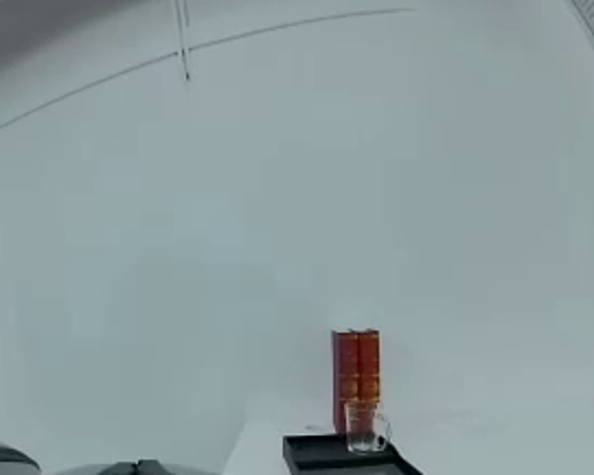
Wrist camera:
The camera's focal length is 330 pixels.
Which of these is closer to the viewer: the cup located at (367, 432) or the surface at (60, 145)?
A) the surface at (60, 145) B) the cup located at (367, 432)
B
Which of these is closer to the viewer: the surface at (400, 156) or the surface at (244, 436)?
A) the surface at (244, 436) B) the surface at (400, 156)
A
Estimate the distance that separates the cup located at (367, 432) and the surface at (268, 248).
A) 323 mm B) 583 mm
B
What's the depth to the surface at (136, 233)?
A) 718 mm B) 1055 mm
B
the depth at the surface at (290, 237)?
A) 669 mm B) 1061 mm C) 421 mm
B
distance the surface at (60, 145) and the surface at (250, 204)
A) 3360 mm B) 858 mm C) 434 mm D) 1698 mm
B
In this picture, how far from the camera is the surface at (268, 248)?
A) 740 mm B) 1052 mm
B
